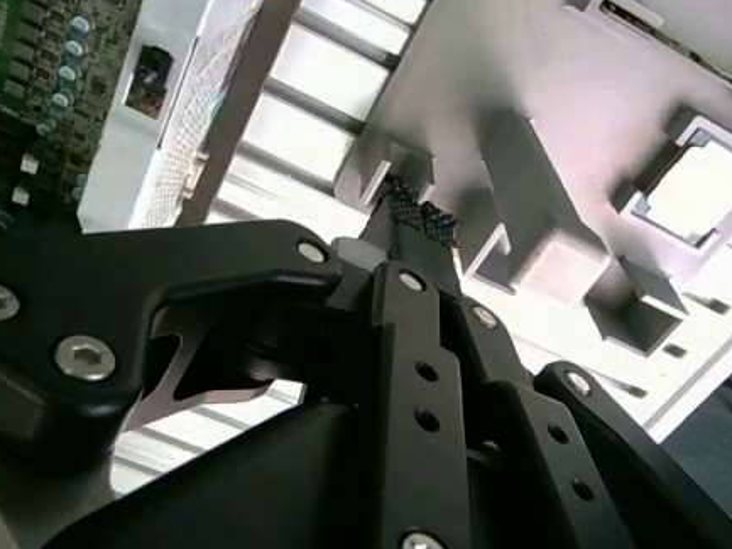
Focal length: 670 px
Point x=110, y=396 — depth? (in metres) 0.070
Looking at this photo, is point x=599, y=166 or point x=567, y=516 farther from where the picture was taken? point x=599, y=166
Tell me the distance from the viewpoint to point x=95, y=416. (in metres) 0.068
Point x=592, y=206 farther than point x=310, y=288 by? (in metres) 0.275
How far into the scene is point x=222, y=235, counting from the camera? (in metres) 0.107
Find the real distance, not the image one, between point x=599, y=166 and point x=95, y=416. (in metres) 0.348
what's the real distance point x=310, y=288 to point x=222, y=235
(in metres) 0.016
